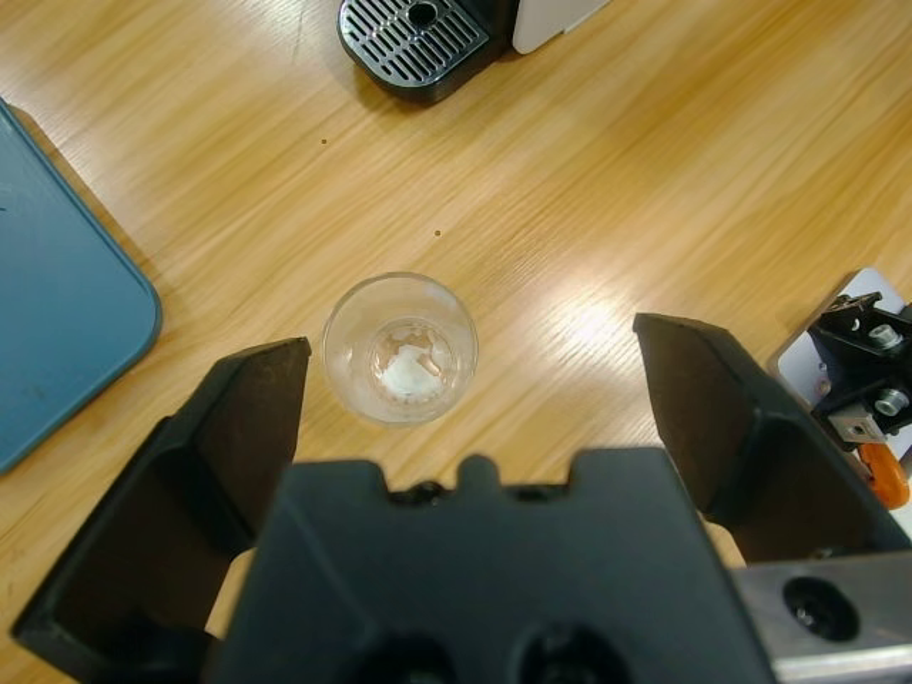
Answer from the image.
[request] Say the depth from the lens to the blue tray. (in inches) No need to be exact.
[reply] Approximately 10 inches.
